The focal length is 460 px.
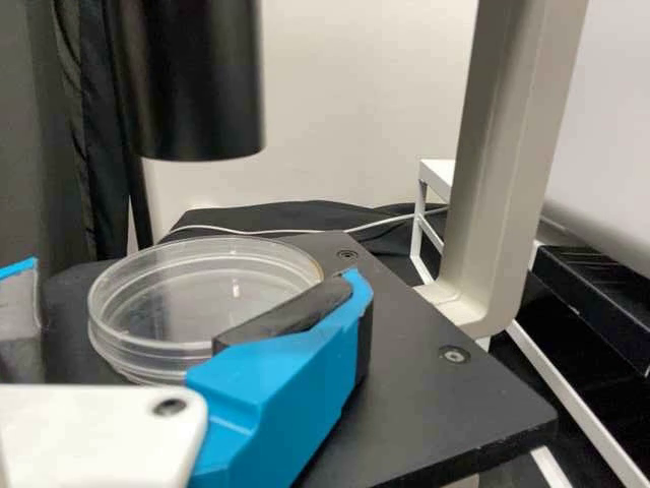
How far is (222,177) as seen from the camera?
90.3cm

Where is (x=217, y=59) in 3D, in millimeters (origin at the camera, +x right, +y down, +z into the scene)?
(-29, -50, 127)

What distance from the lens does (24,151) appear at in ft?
2.412

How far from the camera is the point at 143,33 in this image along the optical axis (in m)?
0.122

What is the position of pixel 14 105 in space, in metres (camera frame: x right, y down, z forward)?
(-0.479, -0.210, 0.716)

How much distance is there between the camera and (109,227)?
89.4 cm

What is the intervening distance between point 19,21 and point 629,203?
869 mm

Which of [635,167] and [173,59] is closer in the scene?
[173,59]

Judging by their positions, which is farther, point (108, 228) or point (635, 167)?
point (108, 228)

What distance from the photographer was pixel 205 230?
2.654ft

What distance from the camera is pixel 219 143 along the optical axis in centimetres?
13.6

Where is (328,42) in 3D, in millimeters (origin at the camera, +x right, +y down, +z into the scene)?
(13, -352, 819)

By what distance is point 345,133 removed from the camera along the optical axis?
2.910ft

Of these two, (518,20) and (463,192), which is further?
(463,192)

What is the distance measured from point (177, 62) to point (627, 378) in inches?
13.74

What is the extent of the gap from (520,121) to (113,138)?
83.3 cm

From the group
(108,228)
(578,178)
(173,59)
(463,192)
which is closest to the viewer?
(173,59)

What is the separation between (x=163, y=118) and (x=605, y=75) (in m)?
0.274

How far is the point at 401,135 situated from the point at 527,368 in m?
0.565

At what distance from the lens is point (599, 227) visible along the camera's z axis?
0.954ft

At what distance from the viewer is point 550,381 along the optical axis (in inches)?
13.63

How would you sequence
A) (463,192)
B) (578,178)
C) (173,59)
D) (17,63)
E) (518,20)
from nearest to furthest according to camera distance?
(173,59)
(518,20)
(463,192)
(578,178)
(17,63)

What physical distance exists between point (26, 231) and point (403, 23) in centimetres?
72.4
